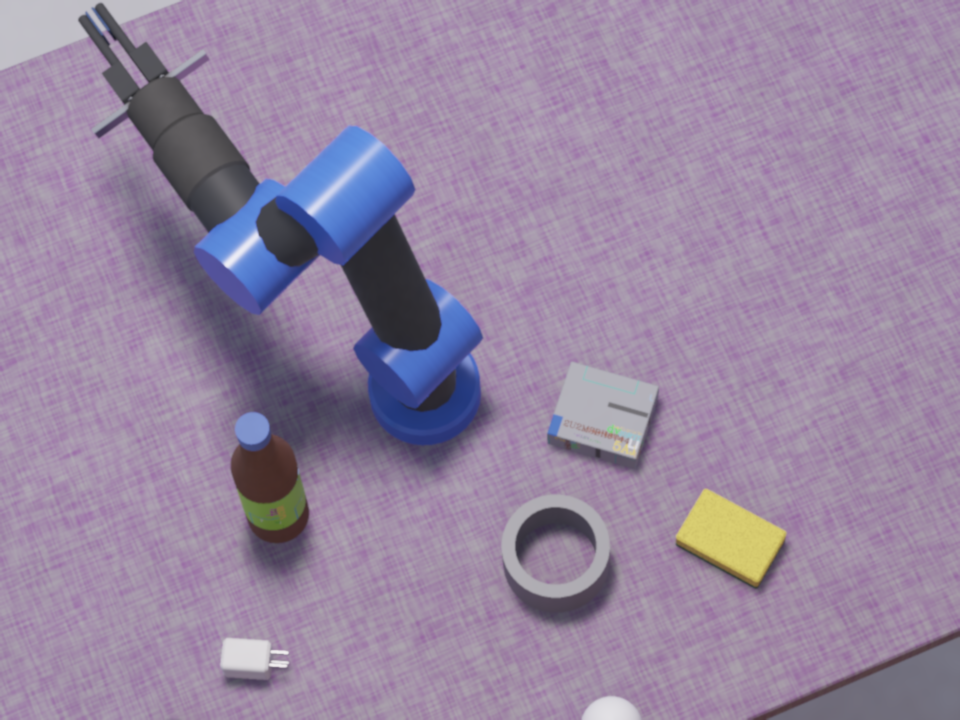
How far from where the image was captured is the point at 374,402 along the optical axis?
8.996 ft

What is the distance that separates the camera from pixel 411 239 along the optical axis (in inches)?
111.87

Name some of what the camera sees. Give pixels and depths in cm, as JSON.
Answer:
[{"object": "plug", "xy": [249, 659], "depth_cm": 265.2}]

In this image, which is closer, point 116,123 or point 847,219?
point 116,123

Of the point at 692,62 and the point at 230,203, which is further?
the point at 692,62

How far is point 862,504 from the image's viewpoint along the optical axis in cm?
272.2

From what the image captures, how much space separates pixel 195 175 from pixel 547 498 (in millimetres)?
456

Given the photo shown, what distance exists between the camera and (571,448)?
2.746 m

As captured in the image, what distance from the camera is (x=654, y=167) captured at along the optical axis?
2.862 meters

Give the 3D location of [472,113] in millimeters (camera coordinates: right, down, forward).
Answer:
(-8, -248, 2891)

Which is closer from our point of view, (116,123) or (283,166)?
(116,123)

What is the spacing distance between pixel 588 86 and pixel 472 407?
377 mm

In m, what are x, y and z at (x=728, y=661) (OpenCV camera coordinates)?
(0.231, 0.280, 2.669)

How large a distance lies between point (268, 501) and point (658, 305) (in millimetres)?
452

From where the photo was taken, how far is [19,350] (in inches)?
110.67

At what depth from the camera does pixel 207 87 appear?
114.67 inches

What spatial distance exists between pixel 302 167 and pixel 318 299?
0.145 metres

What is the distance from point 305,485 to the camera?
9.017ft
